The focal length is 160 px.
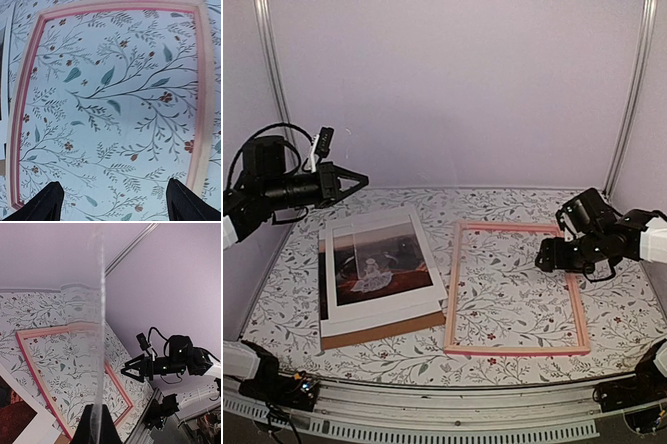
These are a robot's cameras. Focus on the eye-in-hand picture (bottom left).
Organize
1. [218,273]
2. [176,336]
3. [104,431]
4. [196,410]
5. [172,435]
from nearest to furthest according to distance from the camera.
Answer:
[104,431] → [176,336] → [218,273] → [172,435] → [196,410]

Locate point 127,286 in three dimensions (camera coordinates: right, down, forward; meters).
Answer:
(0.099, -0.270, 0.871)

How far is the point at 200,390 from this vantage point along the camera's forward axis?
575mm

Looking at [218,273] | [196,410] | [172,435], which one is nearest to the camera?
[218,273]

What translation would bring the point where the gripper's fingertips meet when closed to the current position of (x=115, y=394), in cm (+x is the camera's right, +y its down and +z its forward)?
(3.1, 19.3, 50.2)

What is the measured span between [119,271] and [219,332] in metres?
0.65

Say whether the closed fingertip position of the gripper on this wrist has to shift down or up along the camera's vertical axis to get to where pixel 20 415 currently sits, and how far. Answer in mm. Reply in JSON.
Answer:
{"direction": "down", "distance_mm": 153}

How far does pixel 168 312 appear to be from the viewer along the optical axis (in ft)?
2.61

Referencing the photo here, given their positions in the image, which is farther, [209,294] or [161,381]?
[161,381]

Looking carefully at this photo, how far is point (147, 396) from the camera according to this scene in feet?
2.46

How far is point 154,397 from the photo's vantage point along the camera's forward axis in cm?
79.6

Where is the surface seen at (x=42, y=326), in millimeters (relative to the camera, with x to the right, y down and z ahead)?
(-247, -26, 535)

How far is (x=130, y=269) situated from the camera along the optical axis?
84.5 cm

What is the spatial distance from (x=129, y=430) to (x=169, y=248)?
0.88m

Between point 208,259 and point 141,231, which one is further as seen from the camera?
point 141,231

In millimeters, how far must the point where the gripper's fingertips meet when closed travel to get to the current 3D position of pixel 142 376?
377

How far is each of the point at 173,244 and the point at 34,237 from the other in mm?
680

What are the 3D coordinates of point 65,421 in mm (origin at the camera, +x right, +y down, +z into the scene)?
(-121, 249, 380)

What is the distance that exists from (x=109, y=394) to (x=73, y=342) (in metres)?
0.25

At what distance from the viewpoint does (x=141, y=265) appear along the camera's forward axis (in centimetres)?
81.2

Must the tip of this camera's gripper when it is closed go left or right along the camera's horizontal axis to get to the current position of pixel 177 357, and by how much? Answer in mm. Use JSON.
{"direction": "right", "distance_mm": 202}

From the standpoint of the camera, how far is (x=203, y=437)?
0.81 meters

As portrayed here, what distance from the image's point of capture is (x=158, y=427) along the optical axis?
0.65 metres

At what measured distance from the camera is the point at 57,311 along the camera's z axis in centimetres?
64.5

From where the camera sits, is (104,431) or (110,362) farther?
(110,362)

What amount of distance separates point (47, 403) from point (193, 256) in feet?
2.94

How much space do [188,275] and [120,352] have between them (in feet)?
1.77
